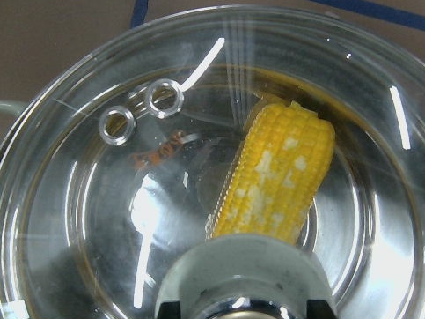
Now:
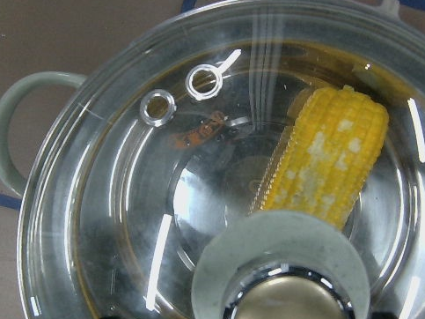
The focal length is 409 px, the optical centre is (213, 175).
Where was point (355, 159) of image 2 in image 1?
[301, 177]
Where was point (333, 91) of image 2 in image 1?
[280, 108]
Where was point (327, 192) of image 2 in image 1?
[276, 210]
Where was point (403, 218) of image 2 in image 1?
[357, 228]
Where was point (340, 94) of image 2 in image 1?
[285, 112]
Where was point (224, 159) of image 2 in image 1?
[181, 173]
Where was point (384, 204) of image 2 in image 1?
[339, 214]
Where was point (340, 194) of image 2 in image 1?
[289, 211]
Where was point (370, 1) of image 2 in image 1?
[321, 9]
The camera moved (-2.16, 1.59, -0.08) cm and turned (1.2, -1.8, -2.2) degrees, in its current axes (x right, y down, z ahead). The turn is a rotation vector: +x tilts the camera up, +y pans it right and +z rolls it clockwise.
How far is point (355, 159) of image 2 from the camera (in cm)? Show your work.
In image 1: (301, 177)
Lens distortion: small
With the camera's turn undone = (301, 177) rotated by (-1.2, 1.8, 2.2) degrees = (314, 189)
Parallax in x = 314 - 355 = -41 px
Pixels from centre = 314 - 213 = 101 px
Depth = (focal length * move right - pixels from centre * move ahead) / parallax = (409 * (-2.16) - 101 * (-0.08)) / (-41) = (-883.44 - (-8.08)) / (-41) = -875.36 / (-41) = 21.4 cm
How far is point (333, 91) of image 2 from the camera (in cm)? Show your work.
In image 1: (280, 108)
Lens distortion: small
With the camera's turn undone = (280, 108) rotated by (-1.2, 1.8, 2.2) degrees = (295, 119)
Parallax in x = 295 - 333 = -38 px
Pixels from centre = 295 - 213 = 82 px
Depth = (focal length * move right - pixels from centre * move ahead) / parallax = (409 * (-2.16) - 82 * (-0.08)) / (-38) = (-883.44 - (-6.56)) / (-38) = -876.88 / (-38) = 23.1 cm
